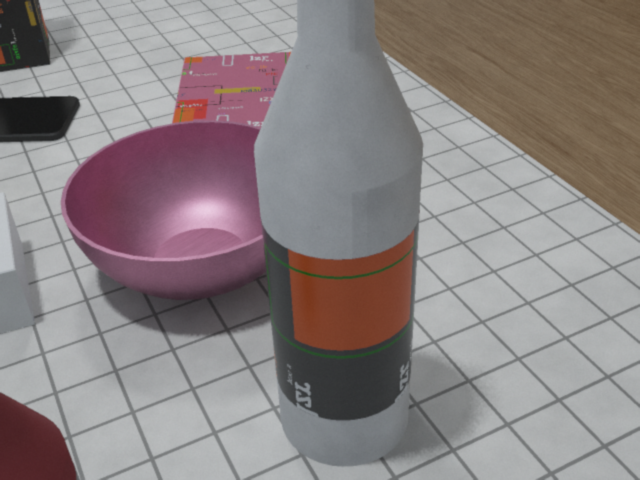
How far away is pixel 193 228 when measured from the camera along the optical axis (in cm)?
60.9

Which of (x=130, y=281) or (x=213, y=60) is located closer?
(x=130, y=281)

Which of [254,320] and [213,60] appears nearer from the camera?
[254,320]

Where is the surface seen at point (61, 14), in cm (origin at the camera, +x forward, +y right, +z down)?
(97.6, -32.2, -28.1)

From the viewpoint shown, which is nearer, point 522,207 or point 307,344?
point 307,344

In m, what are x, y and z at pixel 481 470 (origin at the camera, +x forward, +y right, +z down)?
(0.432, 0.089, 0.127)

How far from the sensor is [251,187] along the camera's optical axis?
613 mm

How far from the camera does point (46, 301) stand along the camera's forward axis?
554 millimetres

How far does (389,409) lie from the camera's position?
42.0 cm

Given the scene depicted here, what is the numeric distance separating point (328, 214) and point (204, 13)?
27.66 inches

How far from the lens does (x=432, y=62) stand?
2.29 meters

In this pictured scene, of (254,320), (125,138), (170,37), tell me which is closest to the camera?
(254,320)

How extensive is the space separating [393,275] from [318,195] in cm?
6.1

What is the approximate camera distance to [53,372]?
1.642 feet

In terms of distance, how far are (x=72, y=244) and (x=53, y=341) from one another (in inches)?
4.16

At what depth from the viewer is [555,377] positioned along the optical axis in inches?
19.03

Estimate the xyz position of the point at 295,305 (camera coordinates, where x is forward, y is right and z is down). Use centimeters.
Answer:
(37.1, -1.2, 3.1)

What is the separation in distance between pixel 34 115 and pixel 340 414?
0.49 metres

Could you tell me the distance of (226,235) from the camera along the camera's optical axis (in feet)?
1.97

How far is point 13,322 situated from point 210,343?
136 millimetres

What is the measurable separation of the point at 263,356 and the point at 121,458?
0.356ft

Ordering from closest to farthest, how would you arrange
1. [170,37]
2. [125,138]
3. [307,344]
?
[307,344], [125,138], [170,37]

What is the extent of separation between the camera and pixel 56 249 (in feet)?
1.97
